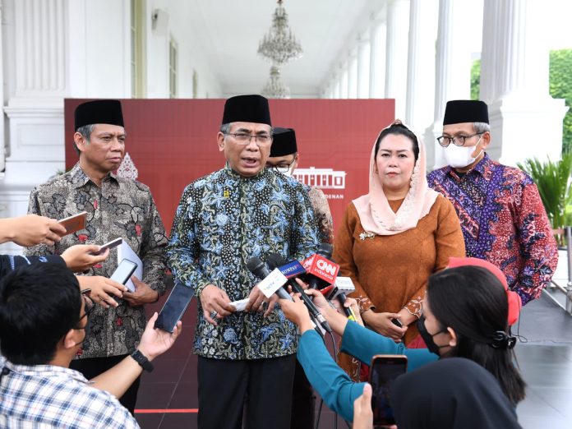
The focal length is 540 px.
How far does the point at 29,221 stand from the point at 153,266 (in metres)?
0.59

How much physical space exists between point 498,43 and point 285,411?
4.97 m

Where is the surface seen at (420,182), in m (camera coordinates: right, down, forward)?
(0.50, -0.12, 1.99)

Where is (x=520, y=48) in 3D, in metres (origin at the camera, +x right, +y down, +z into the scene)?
(2.35, -1.67, 5.39)

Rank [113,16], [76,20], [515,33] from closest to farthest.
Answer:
[515,33] < [76,20] < [113,16]

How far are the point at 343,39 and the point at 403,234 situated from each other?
16058 millimetres

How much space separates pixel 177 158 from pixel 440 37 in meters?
4.46

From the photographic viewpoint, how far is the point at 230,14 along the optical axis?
1384 cm

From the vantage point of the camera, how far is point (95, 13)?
23.4 feet

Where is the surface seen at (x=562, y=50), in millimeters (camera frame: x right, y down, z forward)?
(13824, -8196, 26891)

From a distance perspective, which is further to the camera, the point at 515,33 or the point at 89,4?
the point at 89,4

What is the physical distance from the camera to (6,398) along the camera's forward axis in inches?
45.3

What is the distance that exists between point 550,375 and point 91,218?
10.6ft

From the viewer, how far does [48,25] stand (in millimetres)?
6277

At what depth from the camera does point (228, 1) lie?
12.7 meters

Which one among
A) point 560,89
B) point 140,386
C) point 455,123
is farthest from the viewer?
point 560,89

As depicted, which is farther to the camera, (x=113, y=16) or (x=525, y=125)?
(x=113, y=16)

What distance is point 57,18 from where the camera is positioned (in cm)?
629

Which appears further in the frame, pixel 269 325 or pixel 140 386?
pixel 140 386

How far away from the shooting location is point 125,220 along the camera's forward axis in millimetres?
1993

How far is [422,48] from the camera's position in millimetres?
9508

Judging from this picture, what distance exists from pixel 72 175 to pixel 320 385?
4.01ft

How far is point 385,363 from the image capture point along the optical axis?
1253mm
